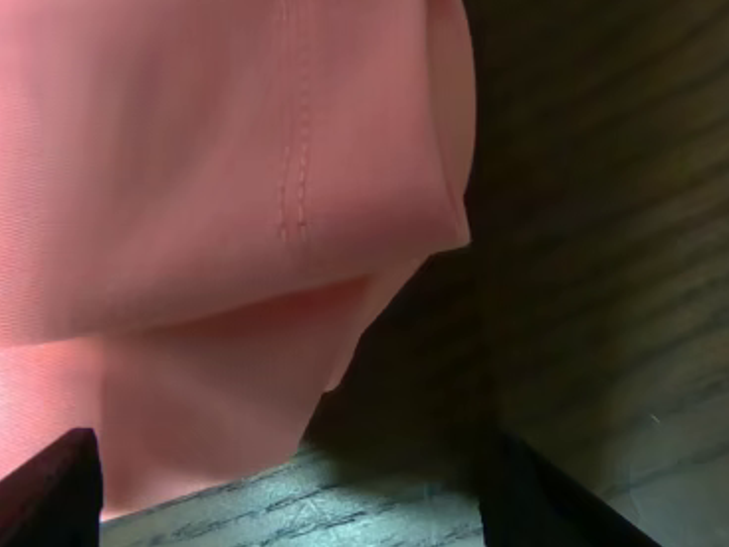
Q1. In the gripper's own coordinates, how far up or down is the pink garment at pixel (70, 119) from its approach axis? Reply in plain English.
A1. It's 49 mm up.

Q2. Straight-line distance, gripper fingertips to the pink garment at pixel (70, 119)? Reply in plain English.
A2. My estimate: 63 mm.

